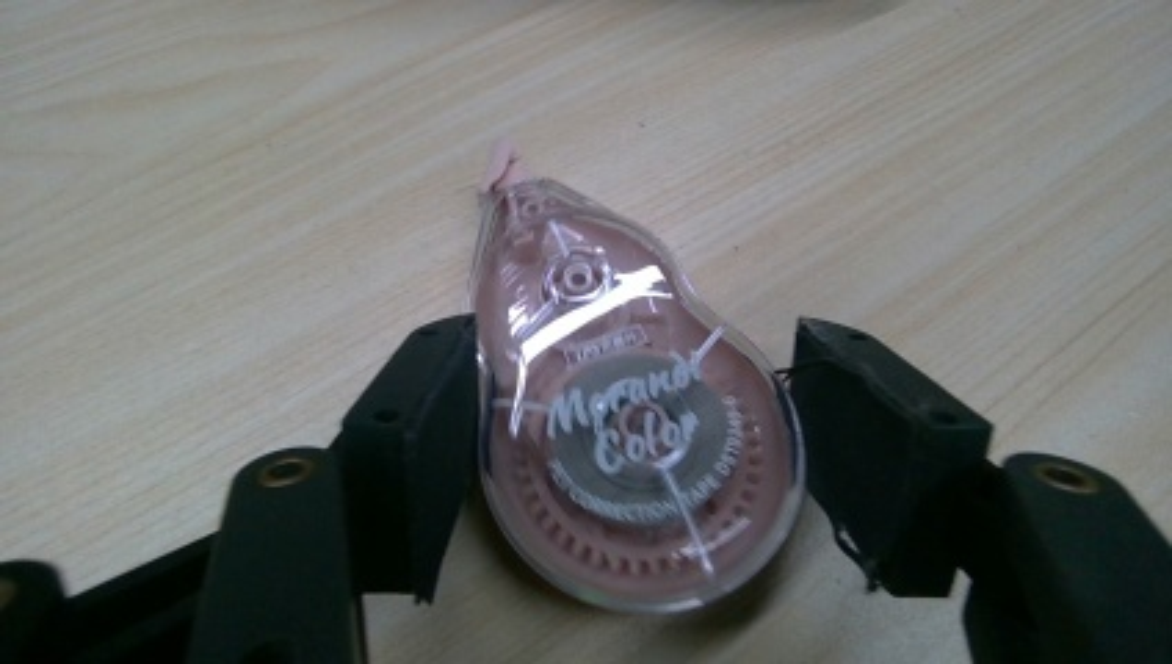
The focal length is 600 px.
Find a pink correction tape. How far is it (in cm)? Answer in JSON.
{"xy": [639, 449], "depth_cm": 8.1}
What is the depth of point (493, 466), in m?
0.084
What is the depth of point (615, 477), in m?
0.080
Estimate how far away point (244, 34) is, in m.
0.161
